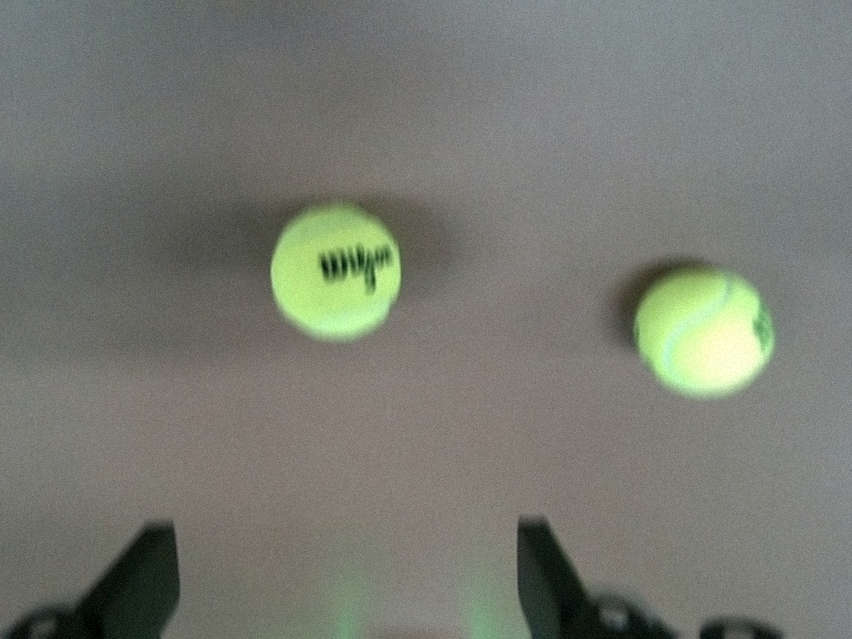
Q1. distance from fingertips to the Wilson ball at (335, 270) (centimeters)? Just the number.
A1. 14.1

